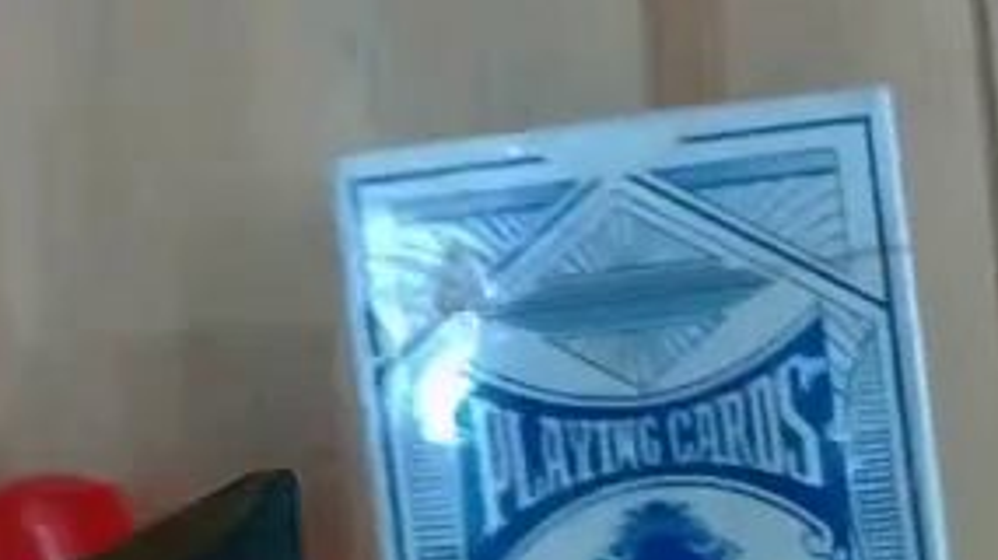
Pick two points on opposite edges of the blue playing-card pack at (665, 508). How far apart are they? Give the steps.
Actual size ≈ 6.3 cm
Endpoints: (383, 544), (932, 475)
Size in the image = √((932 − 383)² + (544 − 475)²) = 553 px
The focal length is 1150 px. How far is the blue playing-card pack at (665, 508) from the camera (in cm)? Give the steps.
Distance from the camera = focal length × actual size / size in the image = 1150 × 6.3 / 553 = 13.1 cm
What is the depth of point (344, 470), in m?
0.149
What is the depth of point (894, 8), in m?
0.151
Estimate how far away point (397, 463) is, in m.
0.131
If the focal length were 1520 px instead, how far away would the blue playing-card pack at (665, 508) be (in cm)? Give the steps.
Distance from the camera = focal length × actual size / size in the image = 1520 × 6.3 / 553 = 17.3 cm
